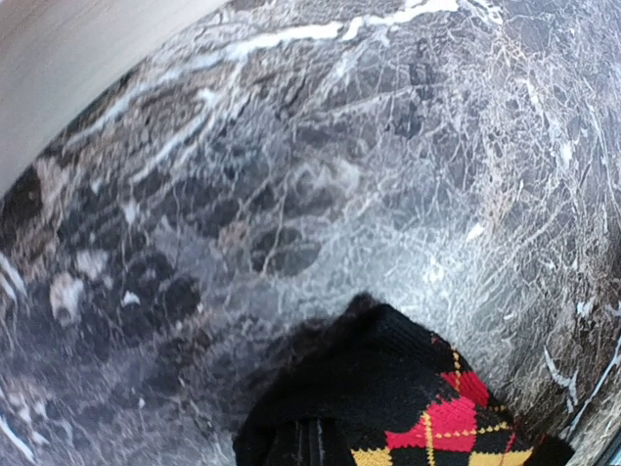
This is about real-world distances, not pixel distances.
As the crow flies, the point at 437,73 to the point at 465,56 is 1.7 centimeters.
The range offset of the point at 163,297 beyond the point at 285,447 is 2.7 centimeters.
The camera sees the point at 437,73 at a depth of 10.3 centimeters.
The point at 573,71 sits deeper in the scene than the point at 205,454, by 2.6 centimeters.
The direct distance between the point at 285,447 and the point at 205,454 works out to 5.3 centimeters.
The camera sees the point at 465,56 at a depth of 10.6 centimeters.
The distance from the camera to the point at 220,127 comes out to 9.0 centimeters.
